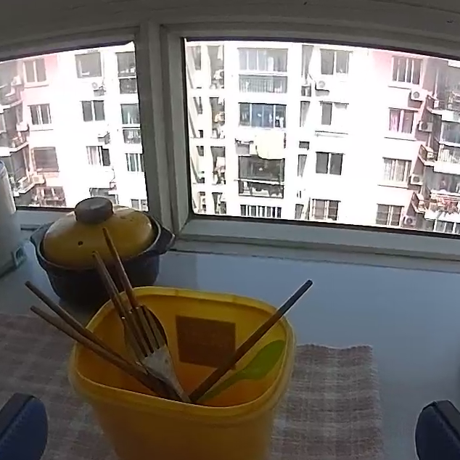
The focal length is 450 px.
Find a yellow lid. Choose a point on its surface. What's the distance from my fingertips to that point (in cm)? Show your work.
Where the fingertips would meet: pixel (231, 391), depth ≈ 12.9 cm
Yellow lid: pixel (69, 242), depth ≈ 51.6 cm
Ahead = object depth - fingertip depth = 51.6 - 12.9 = 38.7 cm
Right of the fingertips ≈ -19.3 cm
Down from the fingertips ≈ -6.8 cm
Distance = √(ahead² + right² + down²) = √(38.7² + (-19.3)² + (-6.8)²) = 43.8 cm
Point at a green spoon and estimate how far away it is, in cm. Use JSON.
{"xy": [262, 363], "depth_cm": 32.3}
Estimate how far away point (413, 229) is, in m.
0.670
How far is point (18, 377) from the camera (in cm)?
44.5
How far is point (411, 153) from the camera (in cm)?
60.7
